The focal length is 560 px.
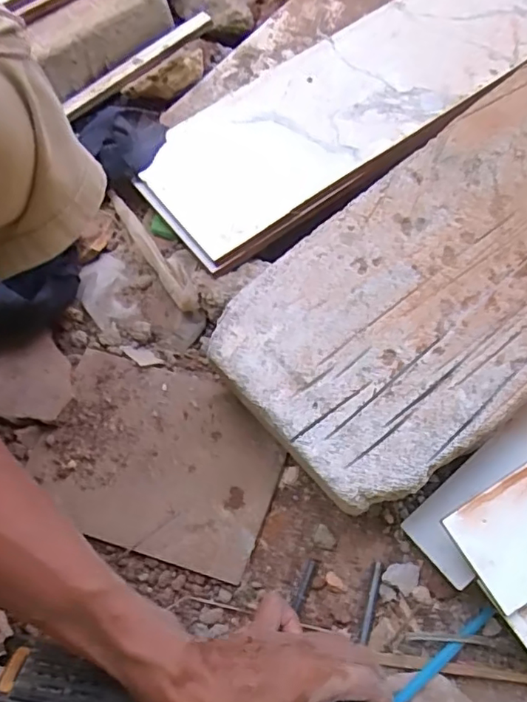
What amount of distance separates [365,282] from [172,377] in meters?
0.197

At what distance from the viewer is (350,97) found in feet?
1.764

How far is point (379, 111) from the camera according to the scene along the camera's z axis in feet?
1.724

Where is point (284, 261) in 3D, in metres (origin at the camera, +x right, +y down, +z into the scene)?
(0.019, -0.064, 0.423)

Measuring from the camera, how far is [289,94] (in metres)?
0.564

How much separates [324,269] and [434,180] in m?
0.111

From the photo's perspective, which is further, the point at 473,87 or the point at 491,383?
the point at 473,87

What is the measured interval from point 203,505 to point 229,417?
0.251 feet

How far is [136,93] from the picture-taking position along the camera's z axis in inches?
23.48

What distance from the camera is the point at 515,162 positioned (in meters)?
0.419

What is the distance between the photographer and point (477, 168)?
42.2 cm

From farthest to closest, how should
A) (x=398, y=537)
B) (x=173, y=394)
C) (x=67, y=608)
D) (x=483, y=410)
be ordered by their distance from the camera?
(x=173, y=394)
(x=398, y=537)
(x=483, y=410)
(x=67, y=608)

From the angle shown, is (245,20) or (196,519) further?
(245,20)

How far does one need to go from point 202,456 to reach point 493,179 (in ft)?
1.039

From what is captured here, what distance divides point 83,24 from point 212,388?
372 mm

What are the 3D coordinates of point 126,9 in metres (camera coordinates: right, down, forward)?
(-0.125, -0.324, 0.587)

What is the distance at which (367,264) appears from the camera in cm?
40.8

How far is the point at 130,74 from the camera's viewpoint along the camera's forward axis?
1.962 ft

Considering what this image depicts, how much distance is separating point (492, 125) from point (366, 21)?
24.1 cm

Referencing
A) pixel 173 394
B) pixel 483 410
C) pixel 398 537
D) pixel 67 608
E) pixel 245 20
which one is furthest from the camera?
pixel 245 20

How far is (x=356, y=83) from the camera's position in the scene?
54.7 centimetres

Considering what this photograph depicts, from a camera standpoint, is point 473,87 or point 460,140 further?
point 473,87

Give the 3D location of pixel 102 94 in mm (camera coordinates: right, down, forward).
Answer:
(-153, -250, 601)
